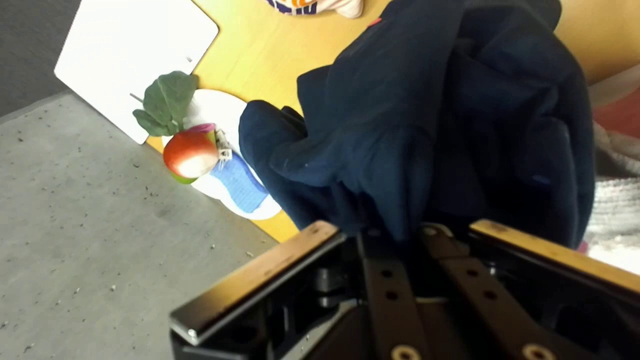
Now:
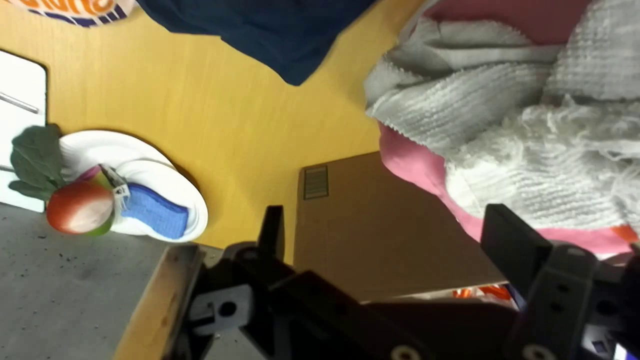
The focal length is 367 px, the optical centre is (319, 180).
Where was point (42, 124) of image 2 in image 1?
[188, 72]
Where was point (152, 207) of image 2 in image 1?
[240, 177]
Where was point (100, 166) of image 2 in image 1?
[214, 125]
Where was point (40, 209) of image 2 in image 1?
[140, 141]
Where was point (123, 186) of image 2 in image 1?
[228, 150]
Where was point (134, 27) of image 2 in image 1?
[311, 26]
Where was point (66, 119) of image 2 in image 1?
[209, 76]
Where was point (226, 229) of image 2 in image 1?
[288, 221]
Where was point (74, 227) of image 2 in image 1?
[183, 170]
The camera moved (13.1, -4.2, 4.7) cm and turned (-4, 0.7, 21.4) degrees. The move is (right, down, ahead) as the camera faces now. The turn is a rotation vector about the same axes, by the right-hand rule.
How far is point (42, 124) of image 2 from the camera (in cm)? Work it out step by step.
Same point in image 1: (188, 72)
Lens distortion: small
Without the rotation = (188, 72) rotated by (4, -0.7, -21.4) degrees = (145, 102)
Parallax in x = 145 − 42 = 103 px
Pixels from centre = 145 − 319 = -174 px
Depth = (focal length × move right − pixels from centre × move ahead) / parallax = (367 × 13.1 − (-174) × 4.7) / 103 = (4807.7 − (-817.8)) / 103 = 5625.5 / 103 = 54.6 cm
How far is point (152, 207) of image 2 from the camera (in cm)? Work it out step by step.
Same point in image 1: (240, 177)
Lens distortion: small
Without the rotation = (240, 177) rotated by (4, -0.7, -21.4) degrees = (235, 182)
Parallax in x = 235 − 152 = 83 px
Pixels from centre = 235 − 319 = -84 px
Depth = (focal length × move right − pixels from centre × move ahead) / parallax = (367 × 13.1 − (-84) × 4.7) / 83 = (4807.7 − (-394.8)) / 83 = 5202.5 / 83 = 62.7 cm
